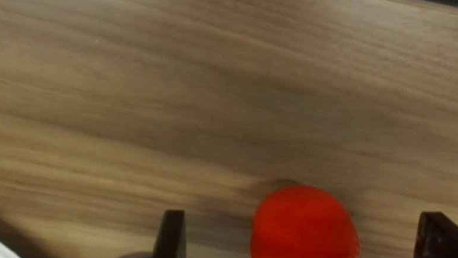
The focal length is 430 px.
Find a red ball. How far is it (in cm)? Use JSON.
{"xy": [304, 241], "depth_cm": 15.9}
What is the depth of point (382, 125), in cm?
18.8
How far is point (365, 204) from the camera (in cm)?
20.0
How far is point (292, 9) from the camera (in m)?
0.17
